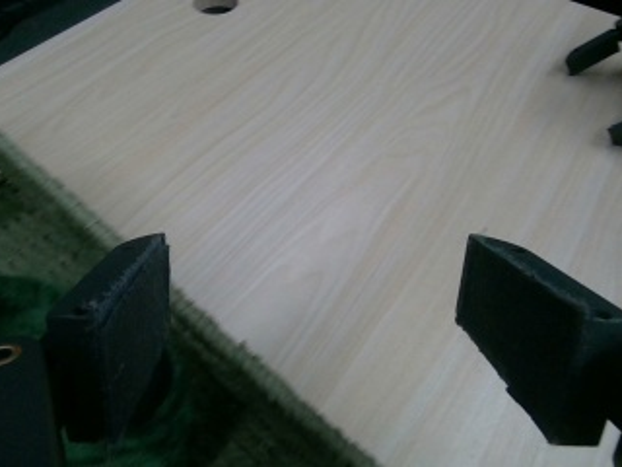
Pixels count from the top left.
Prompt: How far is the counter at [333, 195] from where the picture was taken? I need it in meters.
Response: about 0.317 m

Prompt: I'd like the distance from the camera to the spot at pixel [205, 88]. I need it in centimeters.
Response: about 37.5 cm

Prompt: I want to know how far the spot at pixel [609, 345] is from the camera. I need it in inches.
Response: about 2.8 in

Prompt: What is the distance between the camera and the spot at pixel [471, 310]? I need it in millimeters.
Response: about 100 mm

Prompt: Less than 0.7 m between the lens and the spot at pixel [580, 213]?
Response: yes

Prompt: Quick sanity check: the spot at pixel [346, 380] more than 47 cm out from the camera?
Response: no

